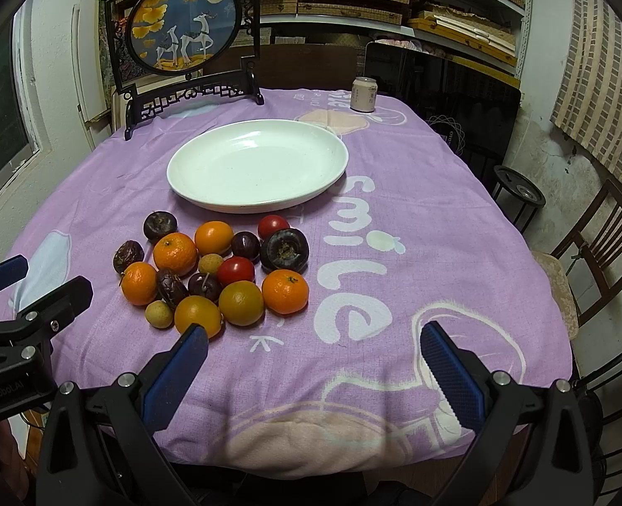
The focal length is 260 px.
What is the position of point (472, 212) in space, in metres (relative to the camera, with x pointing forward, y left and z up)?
(0.306, -0.227, 0.057)

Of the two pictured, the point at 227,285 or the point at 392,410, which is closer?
the point at 392,410

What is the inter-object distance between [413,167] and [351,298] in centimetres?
27.0

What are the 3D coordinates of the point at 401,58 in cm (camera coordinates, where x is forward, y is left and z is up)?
(91.9, -43.5, 94.3)

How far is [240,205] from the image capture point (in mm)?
247

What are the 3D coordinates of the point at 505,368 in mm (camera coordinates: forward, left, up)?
(162, -172, -103)

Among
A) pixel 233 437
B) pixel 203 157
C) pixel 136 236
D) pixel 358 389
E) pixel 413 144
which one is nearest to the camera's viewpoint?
pixel 233 437

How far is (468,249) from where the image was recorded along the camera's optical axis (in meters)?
0.259

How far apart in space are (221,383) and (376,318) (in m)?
0.135

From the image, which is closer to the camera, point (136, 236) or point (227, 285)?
point (227, 285)

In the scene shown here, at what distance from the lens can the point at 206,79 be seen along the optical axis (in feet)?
1.747

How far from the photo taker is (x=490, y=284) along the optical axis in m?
0.225

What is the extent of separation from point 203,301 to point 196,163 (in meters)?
0.258

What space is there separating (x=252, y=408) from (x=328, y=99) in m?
0.739

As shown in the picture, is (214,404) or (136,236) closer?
(214,404)

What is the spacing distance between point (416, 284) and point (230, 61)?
4.564 ft

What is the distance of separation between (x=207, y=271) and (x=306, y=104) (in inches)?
21.99

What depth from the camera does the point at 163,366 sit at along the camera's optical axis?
71 mm

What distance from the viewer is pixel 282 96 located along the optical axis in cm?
64.2

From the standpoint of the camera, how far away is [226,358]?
6.96 inches

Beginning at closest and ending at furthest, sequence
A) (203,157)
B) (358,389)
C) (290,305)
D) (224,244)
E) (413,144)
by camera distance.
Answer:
(358,389) → (290,305) → (224,244) → (203,157) → (413,144)

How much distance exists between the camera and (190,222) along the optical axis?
0.277 metres

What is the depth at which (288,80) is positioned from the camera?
1.105m
